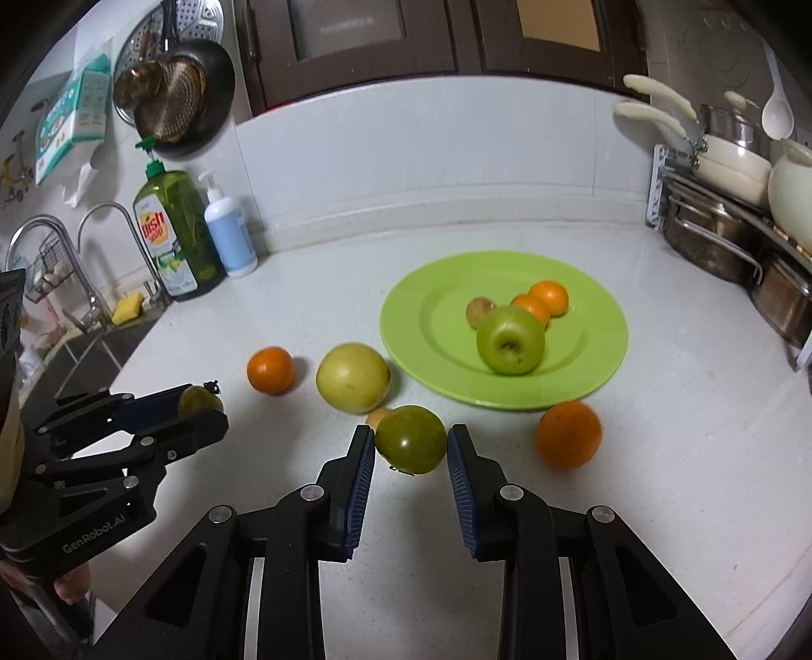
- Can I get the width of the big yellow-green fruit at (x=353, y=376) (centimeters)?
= 4.8
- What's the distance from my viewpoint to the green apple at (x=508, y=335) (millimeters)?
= 198
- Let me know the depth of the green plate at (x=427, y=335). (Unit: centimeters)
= 26.3
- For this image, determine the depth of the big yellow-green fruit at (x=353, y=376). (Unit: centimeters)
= 19.5
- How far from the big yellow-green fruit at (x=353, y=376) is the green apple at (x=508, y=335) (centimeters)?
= 10.3
